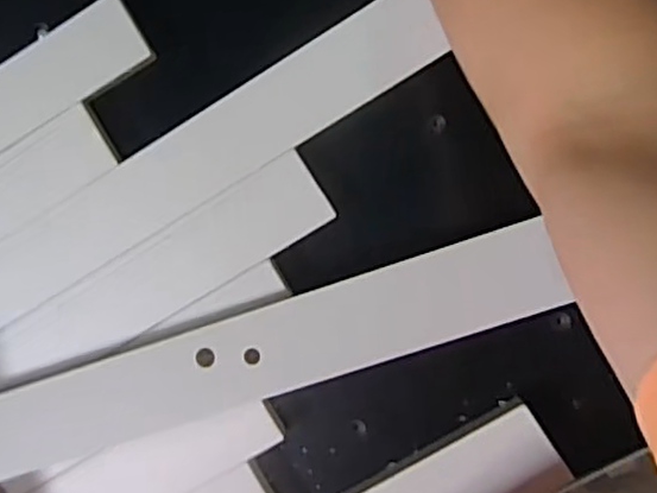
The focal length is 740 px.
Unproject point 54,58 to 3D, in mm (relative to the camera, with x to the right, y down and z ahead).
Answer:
(-186, -126, 469)

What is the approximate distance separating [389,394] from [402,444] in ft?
0.102

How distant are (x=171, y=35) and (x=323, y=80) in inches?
4.21

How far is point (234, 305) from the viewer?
18.87 inches

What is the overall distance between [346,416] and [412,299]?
8.7cm

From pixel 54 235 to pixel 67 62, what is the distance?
11.7cm

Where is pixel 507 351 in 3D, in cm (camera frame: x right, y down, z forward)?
(10.6, 6.2, 50.1)

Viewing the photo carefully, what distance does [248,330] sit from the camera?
1.569 ft

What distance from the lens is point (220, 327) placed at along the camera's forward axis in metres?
0.481

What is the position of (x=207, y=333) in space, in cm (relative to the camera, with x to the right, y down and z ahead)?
(-8.0, 5.5, 47.8)

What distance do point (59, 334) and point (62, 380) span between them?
0.099 ft

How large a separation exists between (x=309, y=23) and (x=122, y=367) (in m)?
0.255

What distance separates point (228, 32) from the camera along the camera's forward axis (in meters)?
0.478

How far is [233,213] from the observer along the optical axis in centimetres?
47.5

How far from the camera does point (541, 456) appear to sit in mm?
482

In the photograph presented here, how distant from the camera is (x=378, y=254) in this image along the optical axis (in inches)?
19.53

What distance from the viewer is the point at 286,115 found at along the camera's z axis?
0.466m

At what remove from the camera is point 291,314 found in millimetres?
485
